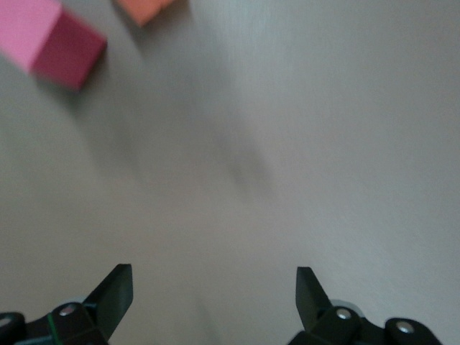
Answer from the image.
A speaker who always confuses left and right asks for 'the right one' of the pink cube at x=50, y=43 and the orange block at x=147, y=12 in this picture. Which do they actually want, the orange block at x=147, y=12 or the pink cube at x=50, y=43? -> The pink cube
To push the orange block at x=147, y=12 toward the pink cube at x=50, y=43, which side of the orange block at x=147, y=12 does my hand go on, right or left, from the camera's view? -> Right
